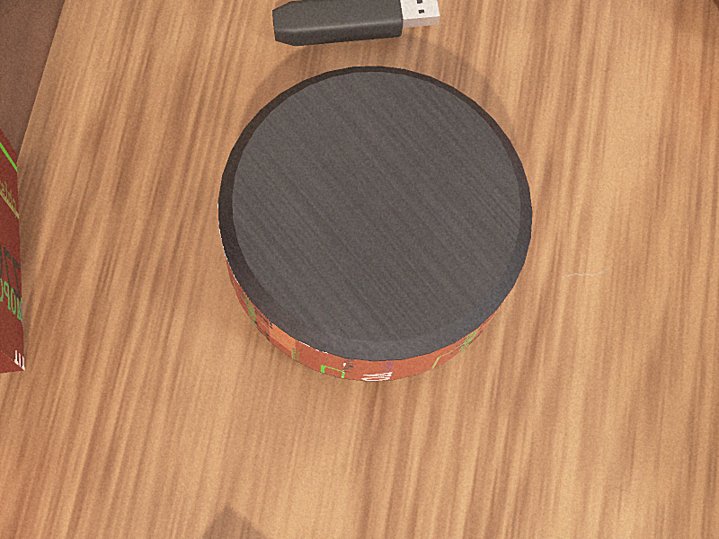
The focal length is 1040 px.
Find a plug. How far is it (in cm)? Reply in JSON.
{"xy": [350, 20], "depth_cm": 32.0}
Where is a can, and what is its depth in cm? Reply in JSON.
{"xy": [373, 222], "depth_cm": 27.4}
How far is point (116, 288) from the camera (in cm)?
30.1
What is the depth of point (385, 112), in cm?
28.4
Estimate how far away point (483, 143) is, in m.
0.283
